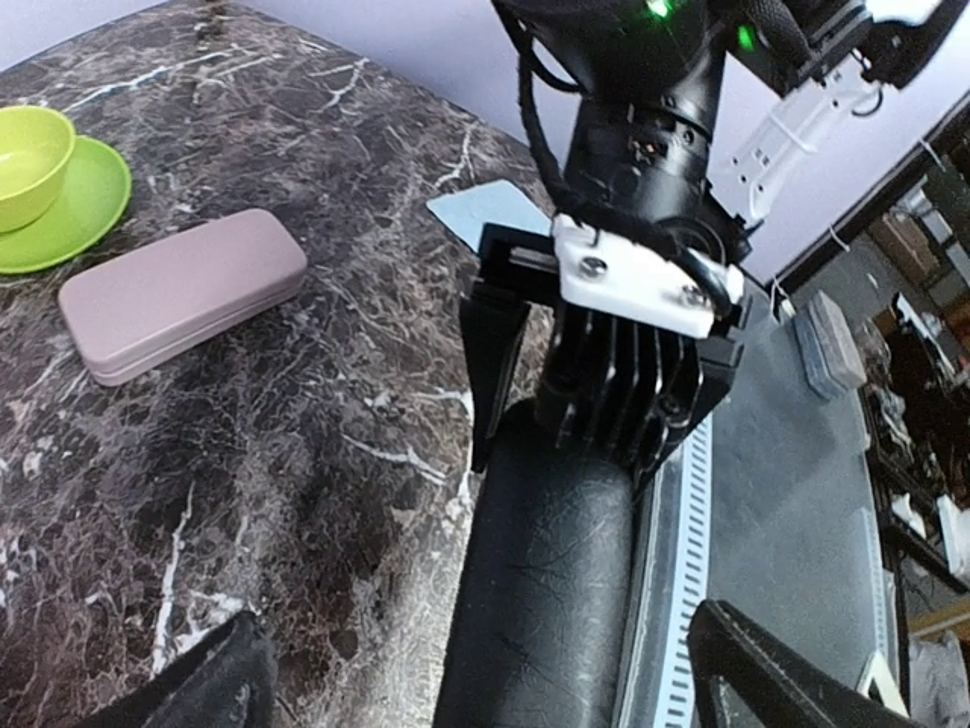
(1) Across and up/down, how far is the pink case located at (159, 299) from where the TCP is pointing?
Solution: 190 mm left / 13 mm up.
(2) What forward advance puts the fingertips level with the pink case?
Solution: 199 mm.
